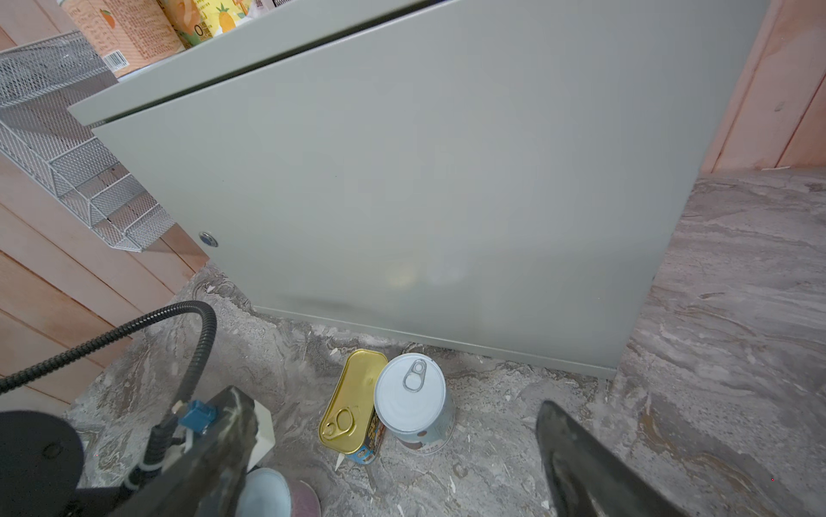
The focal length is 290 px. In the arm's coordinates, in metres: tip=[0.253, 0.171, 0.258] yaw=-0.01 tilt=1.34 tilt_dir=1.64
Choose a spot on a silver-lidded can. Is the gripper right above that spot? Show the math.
Silver-lidded can: pixel (411, 399)
Spot straight below the gripper: below the picture
Offset right in the picture ~ -0.039 m
Offset up in the picture ~ 0.090 m
Picture right, in the arm's axes = (cos(yaw), sin(yaw)) = (cos(-0.01), sin(-0.01)) = (1.000, -0.010)
Picture up, in the arm's axes = (-sin(yaw), cos(yaw)) = (0.010, 1.000)
Move = offset right * picture right + offset up * picture up = -0.039 * (1.000, -0.010) + 0.090 * (0.010, 1.000) = (-0.038, 0.090) m
New position = tip + move = (0.253, 0.171) + (-0.038, 0.090) = (0.215, 0.261) m
Distance to move = sqrt((-0.038)**2 + 0.090**2) = 0.098 m
Lined up (within 0.02 m)? 0.098 >= 0.02, so no
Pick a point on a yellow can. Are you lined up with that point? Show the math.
Yellow can: pixel (351, 428)
Spot straight below the gripper: below the picture
Offset right in the picture ~ -0.106 m
Offset up in the picture ~ 0.076 m
Picture right, in the arm's axes = (cos(yaw), sin(yaw)) = (cos(-0.01), sin(-0.01)) = (1.000, -0.010)
Picture up, in the arm's axes = (-sin(yaw), cos(yaw)) = (0.010, 1.000)
Move = offset right * picture right + offset up * picture up = -0.106 * (1.000, -0.010) + 0.076 * (0.010, 1.000) = (-0.105, 0.077) m
New position = tip + move = (0.253, 0.171) + (-0.105, 0.077) = (0.148, 0.248) m
Distance to move = sqrt((-0.105)**2 + 0.077**2) = 0.130 m
Lined up (within 0.02 m)? 0.130 >= 0.02, so no
